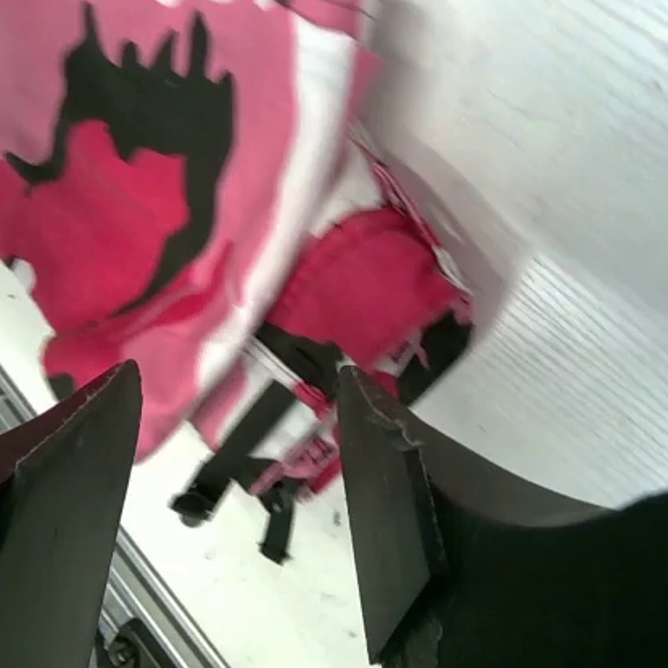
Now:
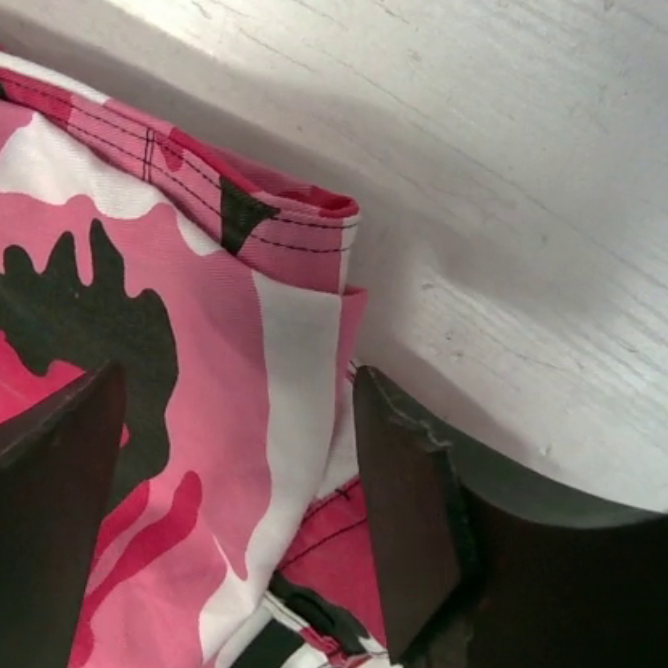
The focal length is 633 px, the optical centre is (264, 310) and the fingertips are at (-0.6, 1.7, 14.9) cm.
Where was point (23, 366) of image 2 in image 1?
[115, 154]
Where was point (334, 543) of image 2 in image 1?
[324, 274]
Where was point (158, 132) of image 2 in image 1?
out of view
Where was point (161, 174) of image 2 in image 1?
out of view
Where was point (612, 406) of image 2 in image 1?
[595, 148]
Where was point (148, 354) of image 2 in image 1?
[215, 132]
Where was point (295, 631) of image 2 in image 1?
[290, 388]
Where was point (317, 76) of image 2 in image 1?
out of view
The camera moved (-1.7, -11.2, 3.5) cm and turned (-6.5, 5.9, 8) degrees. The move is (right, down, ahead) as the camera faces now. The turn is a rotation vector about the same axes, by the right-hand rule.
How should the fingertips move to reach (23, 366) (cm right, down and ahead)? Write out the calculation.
In image 1: (115, 154)
Lens distortion: small
Without the rotation = (115, 154) rotated by (6.5, -5.9, -8) degrees = (11, 98)
Disparity in y = 98 - 366 = -268 px
Pixels from centre = 98 - 310 = -212 px
Depth = (focal length * move down - pixels from centre * move ahead) / disparity = (633 * (-11.2) - (-212) * 3.5) / (-268) = (-7089.6 - (-742)) / (-268) = -6347.6 / (-268) = 23.7 cm
Right of the camera = (x - centre x) * depth / focal length = (23 - 264) * 23.7 / 633 = -9.0 cm
Down from the camera = (y - centre y) * depth / focal length = (366 - 310) * 23.7 / 633 = 2.1 cm
Offset = (right, down, depth) - fingertips = (-9.0, 2.1, 23.7) - (-0.6, 1.7, 14.9) = (-8.4, 0.4, 8.8) cm
Between the fingers? no
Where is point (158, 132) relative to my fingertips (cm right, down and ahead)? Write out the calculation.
In image 1: out of view, so can't triangulate
Depth by eye: about 16.5 cm
Right of the camera = (x - centre x) * depth / focal length = (158 - 264) * 16.5 / 633 = -2.8 cm
Down from the camera = (y - centre y) * depth / focal length = (132 - 310) * 16.5 / 633 = -4.6 cm
Offset = (right, down, depth) - fingertips = (-2.8, -4.6, 16.5) - (-0.6, 1.7, 14.9) = (-2.2, -6.3, 1.6) cm
Between the fingers? no
